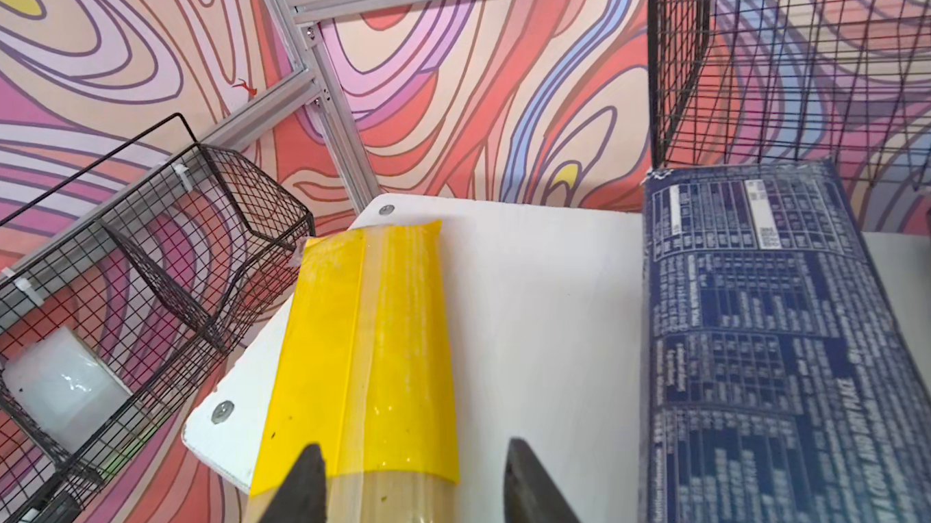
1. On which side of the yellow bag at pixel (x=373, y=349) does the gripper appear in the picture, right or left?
right
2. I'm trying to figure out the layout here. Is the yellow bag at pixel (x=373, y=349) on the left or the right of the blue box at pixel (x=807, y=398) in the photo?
left
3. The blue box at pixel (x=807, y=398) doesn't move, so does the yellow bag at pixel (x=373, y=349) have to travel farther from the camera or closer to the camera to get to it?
closer
